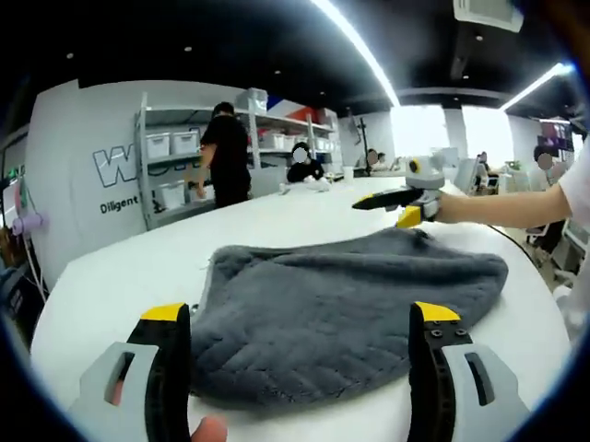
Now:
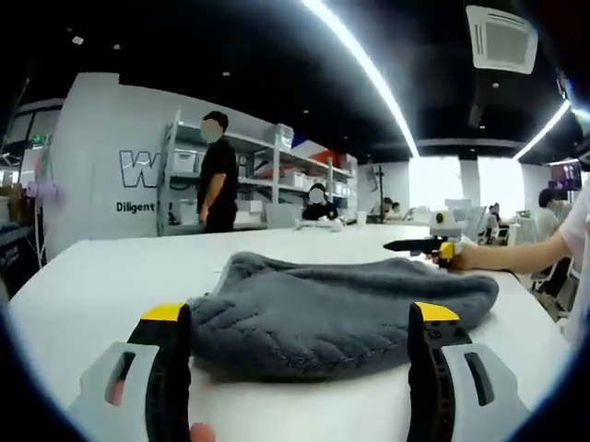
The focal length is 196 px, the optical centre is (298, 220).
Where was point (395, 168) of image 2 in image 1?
[376, 119]
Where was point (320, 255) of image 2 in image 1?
[310, 225]
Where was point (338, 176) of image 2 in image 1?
[319, 131]
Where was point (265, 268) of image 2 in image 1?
[252, 260]
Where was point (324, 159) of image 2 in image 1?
[303, 117]
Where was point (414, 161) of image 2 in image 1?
[395, 110]
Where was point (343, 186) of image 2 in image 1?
[325, 141]
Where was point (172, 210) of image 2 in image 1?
[156, 197]
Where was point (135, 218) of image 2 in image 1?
[121, 215]
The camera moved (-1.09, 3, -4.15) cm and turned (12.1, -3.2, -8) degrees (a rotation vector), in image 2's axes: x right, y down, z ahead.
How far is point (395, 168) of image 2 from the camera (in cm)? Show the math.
In image 1: (376, 119)
Lens distortion: too large to triangulate
Depth ~ 568.9 cm
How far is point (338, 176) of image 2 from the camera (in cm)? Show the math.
In image 1: (319, 131)
Lens distortion: too large to triangulate
Depth ~ 486.5 cm
